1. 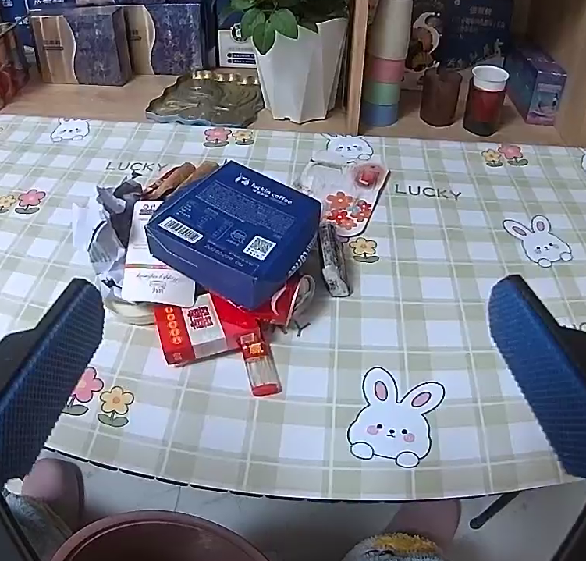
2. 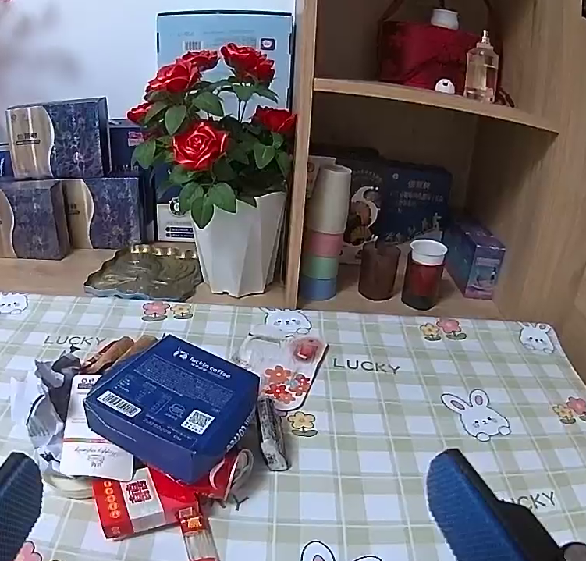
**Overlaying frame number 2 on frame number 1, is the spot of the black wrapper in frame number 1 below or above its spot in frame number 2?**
above

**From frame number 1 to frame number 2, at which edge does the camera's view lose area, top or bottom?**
bottom

